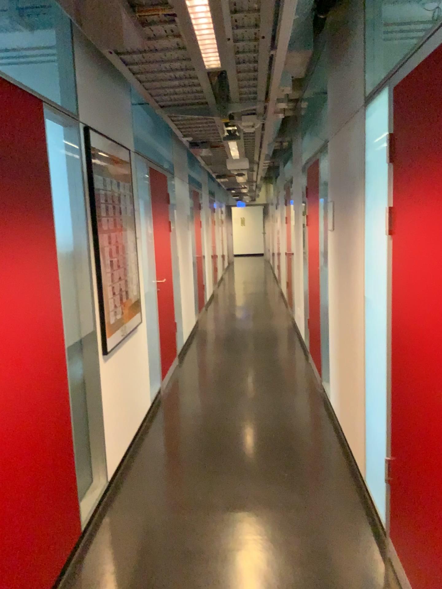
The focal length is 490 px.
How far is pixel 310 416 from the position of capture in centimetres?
397

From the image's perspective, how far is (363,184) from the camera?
261cm

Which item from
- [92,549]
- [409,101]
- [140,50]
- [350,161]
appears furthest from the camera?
[350,161]

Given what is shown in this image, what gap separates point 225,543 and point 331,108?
2.63m

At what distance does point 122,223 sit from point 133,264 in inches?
17.2

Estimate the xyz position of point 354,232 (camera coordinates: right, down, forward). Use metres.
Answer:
(0.81, -0.33, 2.96)

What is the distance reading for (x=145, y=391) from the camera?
409cm

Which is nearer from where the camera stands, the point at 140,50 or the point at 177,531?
the point at 140,50

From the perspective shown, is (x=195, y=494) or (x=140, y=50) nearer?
(x=140, y=50)

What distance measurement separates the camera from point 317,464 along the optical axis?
3199 mm

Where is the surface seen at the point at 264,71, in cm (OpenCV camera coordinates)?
(22, -106, 241)

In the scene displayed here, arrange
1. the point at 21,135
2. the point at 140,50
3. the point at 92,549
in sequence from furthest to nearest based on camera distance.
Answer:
the point at 92,549 → the point at 140,50 → the point at 21,135

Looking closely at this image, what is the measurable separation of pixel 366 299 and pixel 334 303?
3.42 feet

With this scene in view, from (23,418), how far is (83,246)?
1022 millimetres

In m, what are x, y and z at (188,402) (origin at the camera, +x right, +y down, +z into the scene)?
(-0.28, 1.02, 4.36)

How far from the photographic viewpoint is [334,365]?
3.65 m

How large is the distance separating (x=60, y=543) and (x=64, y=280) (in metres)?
1.21

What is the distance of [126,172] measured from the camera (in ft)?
11.5

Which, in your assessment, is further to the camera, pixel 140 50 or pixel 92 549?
pixel 92 549

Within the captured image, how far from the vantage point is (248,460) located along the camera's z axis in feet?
10.8

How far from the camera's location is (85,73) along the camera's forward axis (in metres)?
2.73

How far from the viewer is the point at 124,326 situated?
132 inches

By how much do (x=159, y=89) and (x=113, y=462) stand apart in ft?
7.52
